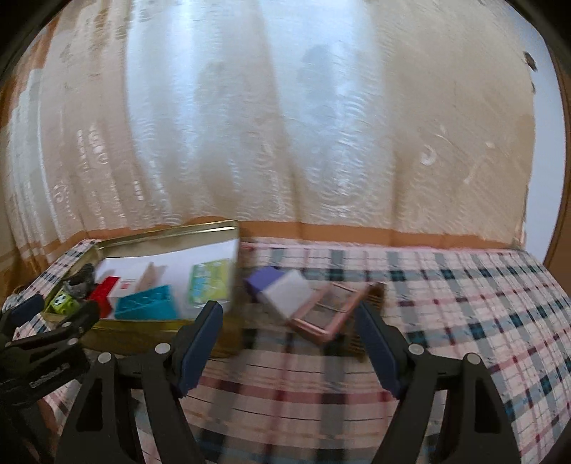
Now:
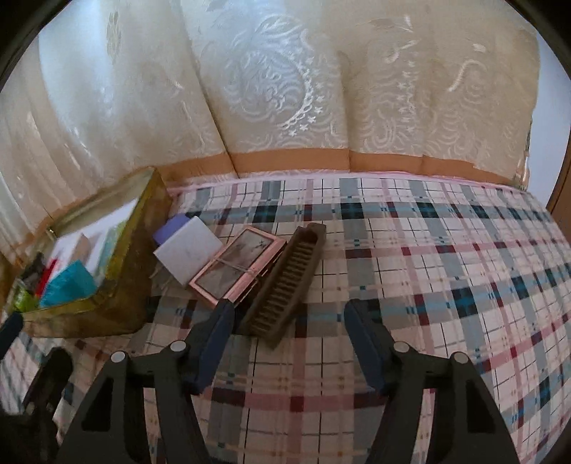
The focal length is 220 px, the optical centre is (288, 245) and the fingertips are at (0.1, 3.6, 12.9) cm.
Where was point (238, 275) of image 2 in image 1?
[334, 314]
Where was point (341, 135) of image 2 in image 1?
[388, 218]
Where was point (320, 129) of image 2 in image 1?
[374, 212]
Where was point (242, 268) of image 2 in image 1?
[338, 309]
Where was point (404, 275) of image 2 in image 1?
[437, 316]
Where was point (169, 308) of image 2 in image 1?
[268, 338]
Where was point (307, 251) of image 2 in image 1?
[378, 301]
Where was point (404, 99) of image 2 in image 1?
[434, 191]
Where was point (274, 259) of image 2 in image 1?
[357, 305]
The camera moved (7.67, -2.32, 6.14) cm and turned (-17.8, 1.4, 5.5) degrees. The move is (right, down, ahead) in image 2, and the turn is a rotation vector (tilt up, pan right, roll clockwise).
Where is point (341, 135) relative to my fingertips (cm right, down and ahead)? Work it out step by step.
Same point in image 1: (388, 218)
Lens distortion: too large to triangulate
Depth by eye ≈ 22.3 cm
Right of the camera ≈ 6.1 cm
Down from the camera ≈ -12.6 cm
From the fingertips = (right, down, depth) - fingertips = (6.1, -12.6, 22.3) - (0.1, 3.6, 12.9) = (6.0, -16.2, 9.4) cm
Between the fingers? no
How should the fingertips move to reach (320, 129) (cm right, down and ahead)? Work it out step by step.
Same point in image 1: (374, 212)
Lens distortion: too large to triangulate
Depth by eye ≈ 21.9 cm
Right of the camera ≈ 3.6 cm
Down from the camera ≈ -13.0 cm
From the fingertips = (right, down, depth) - fingertips = (3.6, -13.0, 21.9) - (0.1, 3.6, 12.9) = (3.5, -16.6, 9.0) cm
Between the fingers? no
